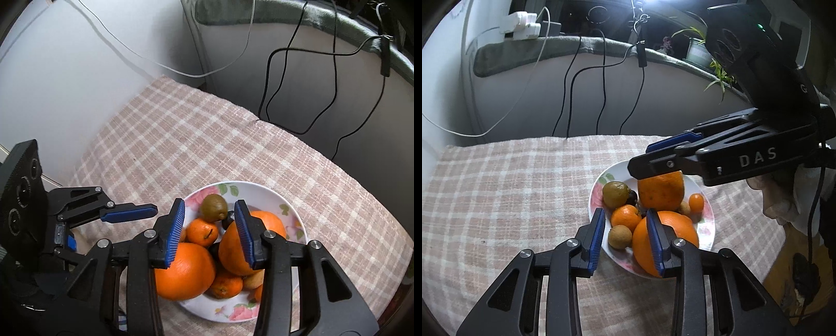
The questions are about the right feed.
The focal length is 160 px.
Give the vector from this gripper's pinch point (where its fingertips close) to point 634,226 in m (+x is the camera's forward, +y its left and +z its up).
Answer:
(0.036, -0.010, -0.026)

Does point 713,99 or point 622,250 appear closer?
point 622,250

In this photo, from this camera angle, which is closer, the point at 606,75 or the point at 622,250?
the point at 622,250

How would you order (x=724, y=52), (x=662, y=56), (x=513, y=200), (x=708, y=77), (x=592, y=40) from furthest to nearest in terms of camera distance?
1. (x=708, y=77)
2. (x=662, y=56)
3. (x=592, y=40)
4. (x=513, y=200)
5. (x=724, y=52)

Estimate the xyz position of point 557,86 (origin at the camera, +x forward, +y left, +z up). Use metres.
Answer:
(0.329, 0.172, 0.212)

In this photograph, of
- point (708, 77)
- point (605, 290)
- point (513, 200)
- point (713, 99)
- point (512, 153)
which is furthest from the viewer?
point (713, 99)

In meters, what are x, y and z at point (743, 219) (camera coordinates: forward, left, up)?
(0.252, -0.244, -0.099)

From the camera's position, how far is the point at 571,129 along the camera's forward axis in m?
0.433

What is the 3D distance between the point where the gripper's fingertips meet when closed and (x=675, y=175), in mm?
79

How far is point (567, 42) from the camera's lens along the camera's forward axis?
0.839 ft

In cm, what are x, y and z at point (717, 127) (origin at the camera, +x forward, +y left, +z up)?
(12.3, -8.2, 3.9)

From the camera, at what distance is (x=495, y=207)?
6.32 inches

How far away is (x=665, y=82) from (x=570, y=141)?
0.325 m

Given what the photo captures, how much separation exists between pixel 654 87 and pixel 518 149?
38.5cm

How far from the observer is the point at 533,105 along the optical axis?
341mm

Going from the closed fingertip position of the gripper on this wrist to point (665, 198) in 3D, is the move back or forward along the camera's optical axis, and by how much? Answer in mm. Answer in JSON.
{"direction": "forward", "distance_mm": 43}

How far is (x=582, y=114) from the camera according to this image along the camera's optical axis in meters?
0.414

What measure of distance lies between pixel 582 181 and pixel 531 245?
12.1 centimetres

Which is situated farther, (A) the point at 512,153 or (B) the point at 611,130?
(B) the point at 611,130

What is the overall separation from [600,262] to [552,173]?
0.150 m

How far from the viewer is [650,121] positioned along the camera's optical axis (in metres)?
0.499

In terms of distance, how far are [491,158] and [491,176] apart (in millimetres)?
46

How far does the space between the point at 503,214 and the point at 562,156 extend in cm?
14.2

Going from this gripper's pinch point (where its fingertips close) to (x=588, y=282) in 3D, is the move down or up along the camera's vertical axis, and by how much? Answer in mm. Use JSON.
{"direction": "down", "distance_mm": 85}

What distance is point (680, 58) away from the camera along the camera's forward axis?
93.5 cm

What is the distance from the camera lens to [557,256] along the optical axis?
6.5 centimetres

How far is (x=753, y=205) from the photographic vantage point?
0.292 m
